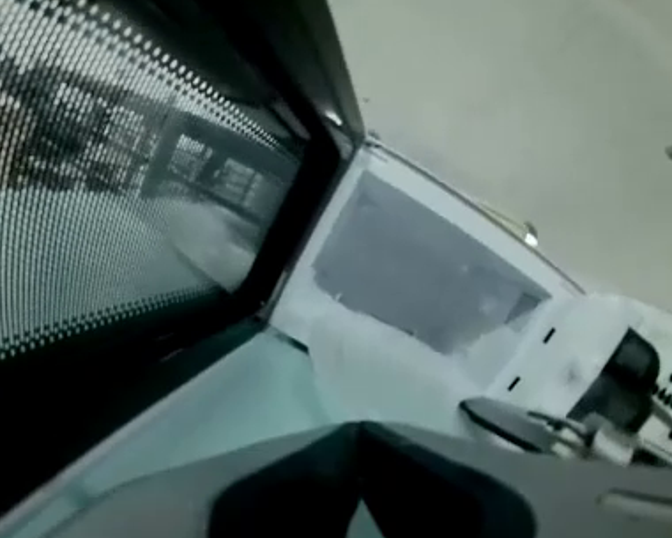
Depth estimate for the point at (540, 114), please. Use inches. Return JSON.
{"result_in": 99.2}
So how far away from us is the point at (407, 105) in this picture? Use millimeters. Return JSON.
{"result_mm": 3737}
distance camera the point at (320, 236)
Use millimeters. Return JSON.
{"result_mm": 279}
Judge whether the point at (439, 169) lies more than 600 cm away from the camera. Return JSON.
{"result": false}
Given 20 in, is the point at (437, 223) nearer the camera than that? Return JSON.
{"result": true}
